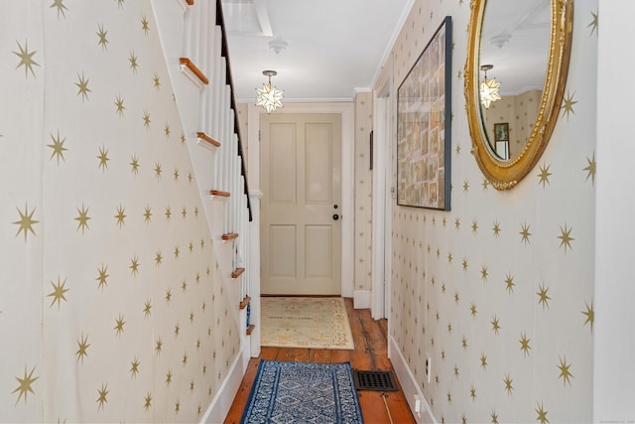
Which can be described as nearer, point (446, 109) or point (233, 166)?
point (446, 109)

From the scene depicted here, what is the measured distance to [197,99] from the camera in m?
1.69

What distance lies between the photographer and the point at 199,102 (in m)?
1.72

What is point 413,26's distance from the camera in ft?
7.95

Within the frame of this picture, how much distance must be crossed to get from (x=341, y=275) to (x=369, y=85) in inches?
82.9

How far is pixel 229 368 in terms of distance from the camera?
2.28 metres

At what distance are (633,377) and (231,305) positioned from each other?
1.94 meters

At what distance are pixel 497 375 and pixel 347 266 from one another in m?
3.59

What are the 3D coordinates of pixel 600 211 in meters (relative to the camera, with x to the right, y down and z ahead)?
(0.50, 0.00, 0.75)

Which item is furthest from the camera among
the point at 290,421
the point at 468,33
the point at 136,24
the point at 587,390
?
the point at 290,421

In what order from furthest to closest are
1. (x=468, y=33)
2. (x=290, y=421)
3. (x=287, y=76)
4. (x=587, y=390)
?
(x=287, y=76), (x=290, y=421), (x=468, y=33), (x=587, y=390)

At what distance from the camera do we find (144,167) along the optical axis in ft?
3.95

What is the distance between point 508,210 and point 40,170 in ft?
3.61

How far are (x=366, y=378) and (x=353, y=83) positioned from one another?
2.78m

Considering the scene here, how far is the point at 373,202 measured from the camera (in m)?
4.02

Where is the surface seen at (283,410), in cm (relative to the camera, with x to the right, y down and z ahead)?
(-18, 105, 222)

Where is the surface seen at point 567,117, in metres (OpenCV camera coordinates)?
(0.52, -0.19, 0.87)

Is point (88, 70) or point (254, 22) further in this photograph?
point (254, 22)

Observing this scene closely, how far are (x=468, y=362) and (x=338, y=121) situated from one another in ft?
12.2

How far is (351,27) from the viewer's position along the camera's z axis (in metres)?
2.79

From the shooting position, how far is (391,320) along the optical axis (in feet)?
9.86

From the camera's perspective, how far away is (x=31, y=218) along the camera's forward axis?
2.39 ft

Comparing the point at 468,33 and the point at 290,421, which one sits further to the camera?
the point at 290,421
